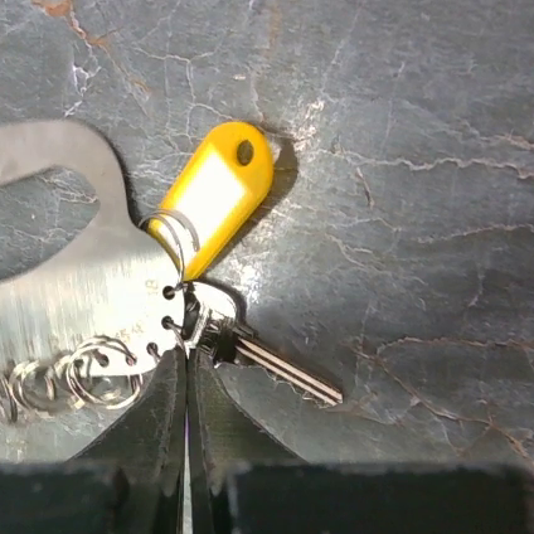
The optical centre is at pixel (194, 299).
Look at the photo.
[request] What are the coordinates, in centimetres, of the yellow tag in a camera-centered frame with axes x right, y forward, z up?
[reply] 0.5, 13.4, 2.5
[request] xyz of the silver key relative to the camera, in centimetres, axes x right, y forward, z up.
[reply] 2.0, 14.7, -1.5
